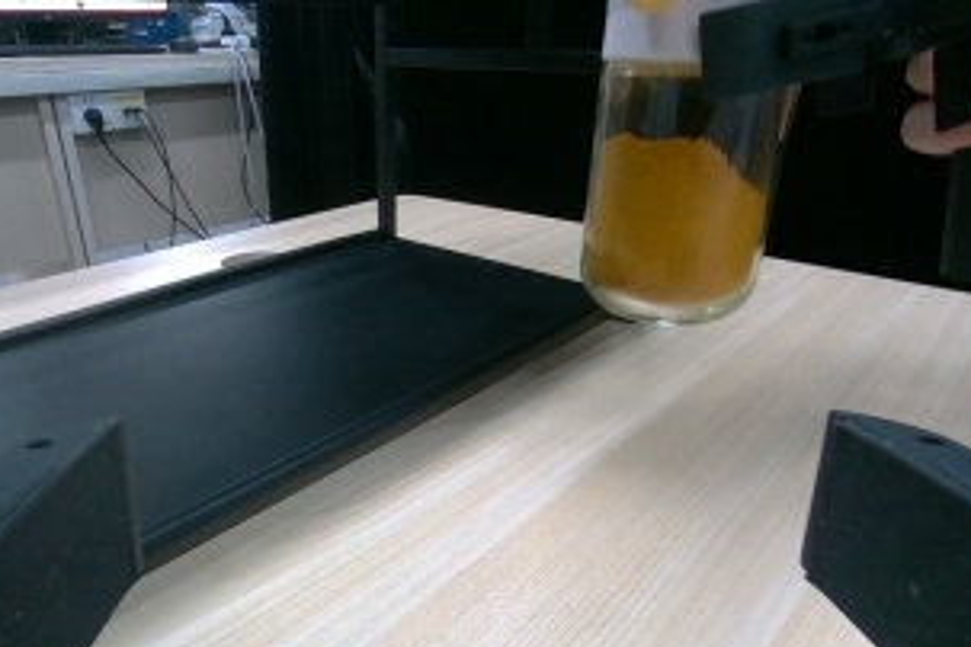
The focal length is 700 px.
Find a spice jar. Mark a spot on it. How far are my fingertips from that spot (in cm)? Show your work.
Where the fingertips would meet: pixel (475, 425), depth ~ 11.2 cm
Spice jar: pixel (684, 148), depth ~ 20.2 cm
Forward = object depth - fingertip depth = 20.2 - 11.2 = 9.0 cm
Right of the fingertips ~ 7.0 cm
Down from the fingertips ~ -7.5 cm
Straight-line distance = sqrt(forward**2 + right**2 + down**2) = sqrt(9.0**2 + 7.0**2 + (-7.5)**2) = 13.6 cm
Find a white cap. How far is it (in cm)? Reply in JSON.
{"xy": [632, 40], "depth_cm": 19.8}
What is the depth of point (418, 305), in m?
0.384
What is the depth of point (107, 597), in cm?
8.4
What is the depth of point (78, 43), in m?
1.804
